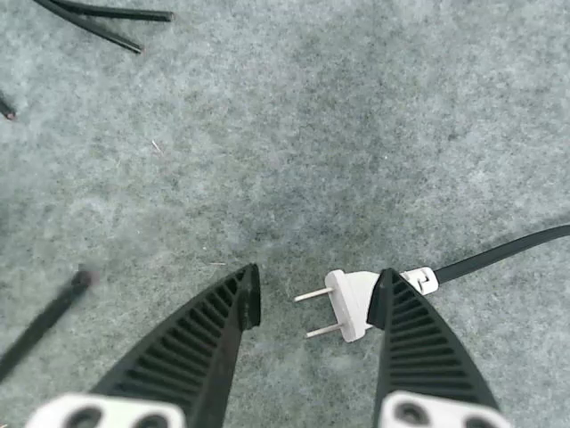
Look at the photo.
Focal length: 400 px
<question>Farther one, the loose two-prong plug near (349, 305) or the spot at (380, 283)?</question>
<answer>The loose two-prong plug near (349, 305)</answer>
